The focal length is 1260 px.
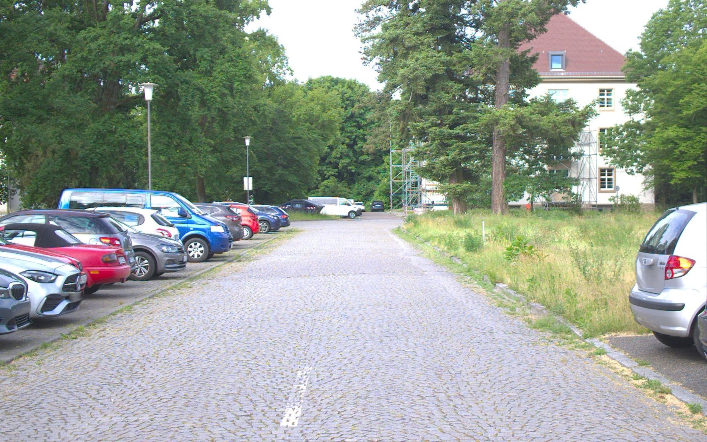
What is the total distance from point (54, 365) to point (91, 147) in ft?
202

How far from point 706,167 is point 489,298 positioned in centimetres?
6314

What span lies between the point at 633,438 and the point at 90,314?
11.2 meters

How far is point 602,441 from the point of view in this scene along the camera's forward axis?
26.7ft

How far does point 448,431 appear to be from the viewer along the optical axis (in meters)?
8.31

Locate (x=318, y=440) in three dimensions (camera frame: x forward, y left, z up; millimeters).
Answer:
(8085, 209, -1425)

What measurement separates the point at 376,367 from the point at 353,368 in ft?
0.74

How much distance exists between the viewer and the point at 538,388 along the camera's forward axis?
10.2 m

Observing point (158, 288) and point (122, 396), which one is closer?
point (122, 396)

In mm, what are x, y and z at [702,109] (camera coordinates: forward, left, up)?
(76690, -21321, 6443)

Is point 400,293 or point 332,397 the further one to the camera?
point 400,293

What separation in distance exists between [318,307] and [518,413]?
29.5 ft

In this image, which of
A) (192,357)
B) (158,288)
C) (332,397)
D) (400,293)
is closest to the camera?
(332,397)

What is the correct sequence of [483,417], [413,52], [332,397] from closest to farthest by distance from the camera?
[483,417] < [332,397] < [413,52]

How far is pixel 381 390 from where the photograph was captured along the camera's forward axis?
10279 mm

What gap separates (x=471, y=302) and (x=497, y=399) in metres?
9.21

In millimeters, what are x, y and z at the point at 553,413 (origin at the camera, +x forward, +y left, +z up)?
(9140, -1467, -1420)

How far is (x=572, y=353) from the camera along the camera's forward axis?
1290 cm

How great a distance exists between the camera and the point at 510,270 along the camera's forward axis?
78.3 feet

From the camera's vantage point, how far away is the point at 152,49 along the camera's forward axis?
79320mm

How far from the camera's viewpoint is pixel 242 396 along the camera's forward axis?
32.7 ft

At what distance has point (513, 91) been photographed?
244 ft
